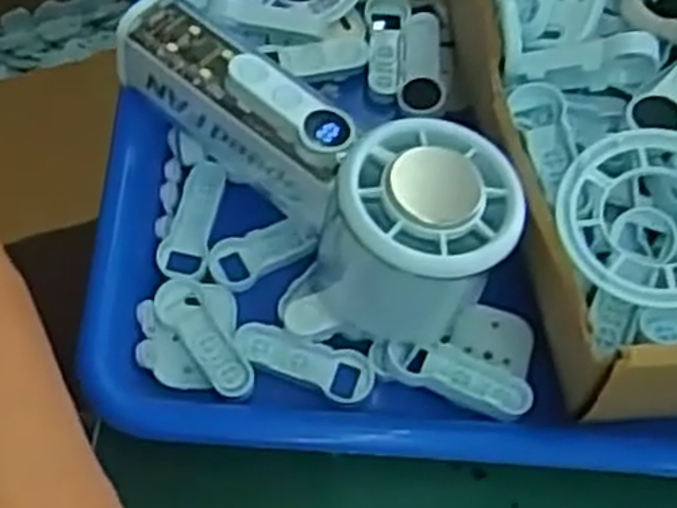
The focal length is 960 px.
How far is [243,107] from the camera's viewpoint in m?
0.32

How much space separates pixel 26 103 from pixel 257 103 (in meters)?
0.39

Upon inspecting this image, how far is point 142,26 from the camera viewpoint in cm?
33.0

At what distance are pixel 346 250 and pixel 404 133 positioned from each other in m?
0.06

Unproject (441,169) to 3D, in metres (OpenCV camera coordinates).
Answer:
(0.032, -0.027, 0.306)

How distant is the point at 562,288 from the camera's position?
0.963 ft

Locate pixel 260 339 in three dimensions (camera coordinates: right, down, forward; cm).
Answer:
(-2.8, 3.1, 34.5)

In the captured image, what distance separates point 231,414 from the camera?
31.5 cm

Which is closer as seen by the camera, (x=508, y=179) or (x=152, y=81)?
(x=508, y=179)

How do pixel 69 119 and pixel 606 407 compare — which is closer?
pixel 606 407

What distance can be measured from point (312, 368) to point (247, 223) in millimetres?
59

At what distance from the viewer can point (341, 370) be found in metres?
0.34

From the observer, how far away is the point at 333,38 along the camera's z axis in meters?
0.39

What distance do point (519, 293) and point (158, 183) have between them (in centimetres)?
14.1

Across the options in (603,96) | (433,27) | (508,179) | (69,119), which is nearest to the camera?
(508,179)

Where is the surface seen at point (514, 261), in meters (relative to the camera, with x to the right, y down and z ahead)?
(0.061, 0.003, 0.339)

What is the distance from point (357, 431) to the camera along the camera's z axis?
31.3 cm

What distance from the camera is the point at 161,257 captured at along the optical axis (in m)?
0.35

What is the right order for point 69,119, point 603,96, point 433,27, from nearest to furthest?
1. point 603,96
2. point 433,27
3. point 69,119

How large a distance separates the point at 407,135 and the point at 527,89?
5.0cm

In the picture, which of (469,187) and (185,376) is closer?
(469,187)

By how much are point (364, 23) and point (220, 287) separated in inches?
5.17

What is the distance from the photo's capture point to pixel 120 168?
352 millimetres
